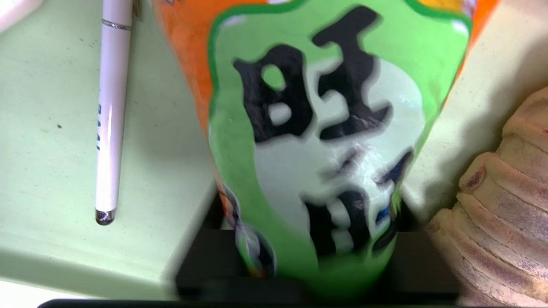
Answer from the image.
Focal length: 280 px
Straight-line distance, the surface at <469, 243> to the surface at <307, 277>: 9.5cm.
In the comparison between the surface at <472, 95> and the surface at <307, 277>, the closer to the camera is the surface at <307, 277>.
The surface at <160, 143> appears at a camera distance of 12.1cm.
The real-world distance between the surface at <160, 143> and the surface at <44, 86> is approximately 4.8cm.
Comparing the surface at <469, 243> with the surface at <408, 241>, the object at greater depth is the surface at <469, 243>.
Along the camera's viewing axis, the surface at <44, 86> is 11.0cm out.
